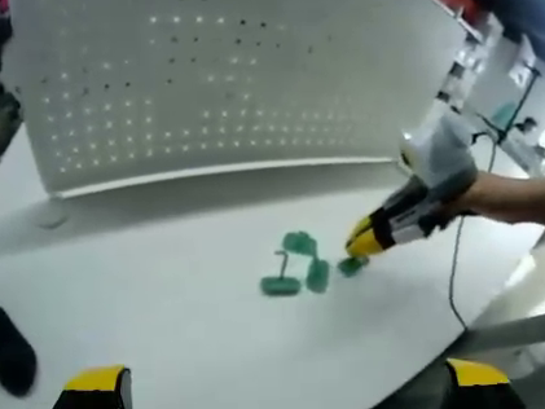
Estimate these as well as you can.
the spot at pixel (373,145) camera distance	0.541 meters
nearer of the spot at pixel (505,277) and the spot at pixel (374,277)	the spot at pixel (374,277)
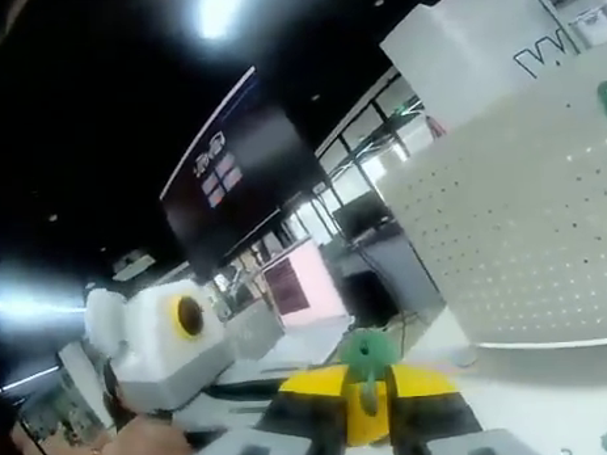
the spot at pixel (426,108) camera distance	2.479 meters
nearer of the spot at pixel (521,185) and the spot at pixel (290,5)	the spot at pixel (521,185)
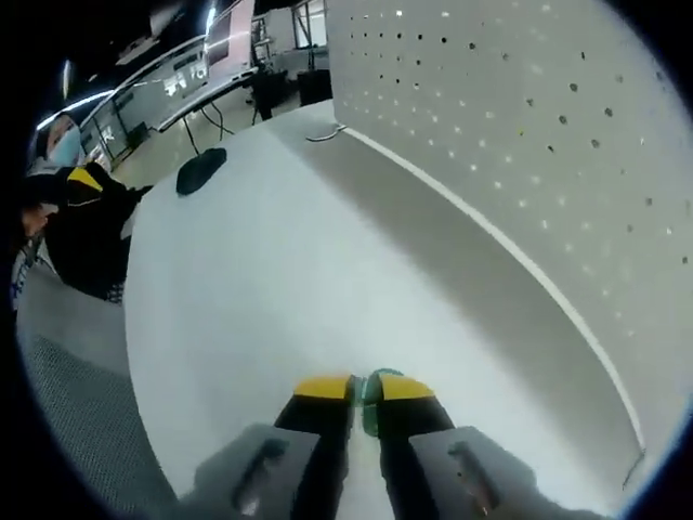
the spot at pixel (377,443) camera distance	0.108 meters
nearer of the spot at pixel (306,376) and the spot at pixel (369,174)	the spot at pixel (306,376)
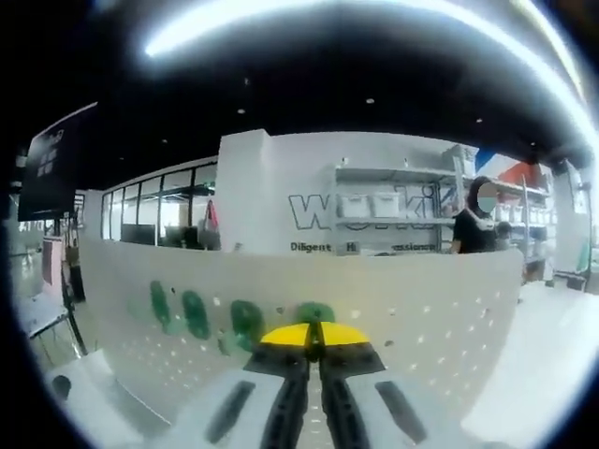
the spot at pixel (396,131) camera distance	2.463 meters
